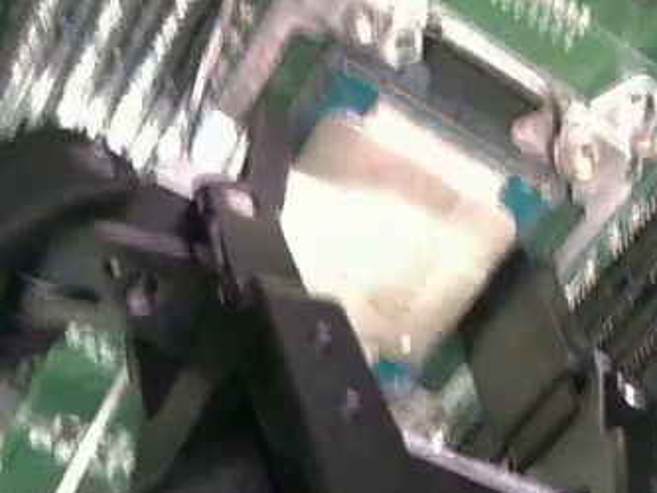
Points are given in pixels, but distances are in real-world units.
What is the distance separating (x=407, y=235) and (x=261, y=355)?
0.212 feet

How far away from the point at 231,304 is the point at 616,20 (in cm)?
9.1

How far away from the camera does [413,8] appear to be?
0.137 meters

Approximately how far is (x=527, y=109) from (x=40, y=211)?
0.091 m

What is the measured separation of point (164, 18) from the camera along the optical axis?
0.460 ft

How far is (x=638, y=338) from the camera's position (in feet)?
0.540

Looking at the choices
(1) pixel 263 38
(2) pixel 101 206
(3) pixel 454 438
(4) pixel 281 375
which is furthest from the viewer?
(3) pixel 454 438

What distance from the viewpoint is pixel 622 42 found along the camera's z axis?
0.141 meters

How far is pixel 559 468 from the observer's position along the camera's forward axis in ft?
0.349

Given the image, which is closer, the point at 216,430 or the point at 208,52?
the point at 216,430

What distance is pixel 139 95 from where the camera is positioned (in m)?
0.146

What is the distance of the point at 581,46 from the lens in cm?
14.2

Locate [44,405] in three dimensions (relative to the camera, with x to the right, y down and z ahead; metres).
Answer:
(-0.065, 0.037, 0.179)

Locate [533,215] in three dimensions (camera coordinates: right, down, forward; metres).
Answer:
(0.040, -0.006, 0.151)

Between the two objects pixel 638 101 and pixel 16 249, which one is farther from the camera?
pixel 638 101

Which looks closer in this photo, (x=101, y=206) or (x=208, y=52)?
(x=101, y=206)

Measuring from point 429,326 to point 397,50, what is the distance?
52 mm

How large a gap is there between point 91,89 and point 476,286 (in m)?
0.081

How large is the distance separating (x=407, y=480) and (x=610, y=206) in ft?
0.325

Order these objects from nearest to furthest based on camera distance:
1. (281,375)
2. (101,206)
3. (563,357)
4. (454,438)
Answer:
(281,375) → (101,206) → (563,357) → (454,438)

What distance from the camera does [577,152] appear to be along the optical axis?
0.146 metres

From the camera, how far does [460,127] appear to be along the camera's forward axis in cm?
14.6

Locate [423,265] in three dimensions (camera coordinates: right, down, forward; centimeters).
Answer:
(1.8, 0.4, 14.5)
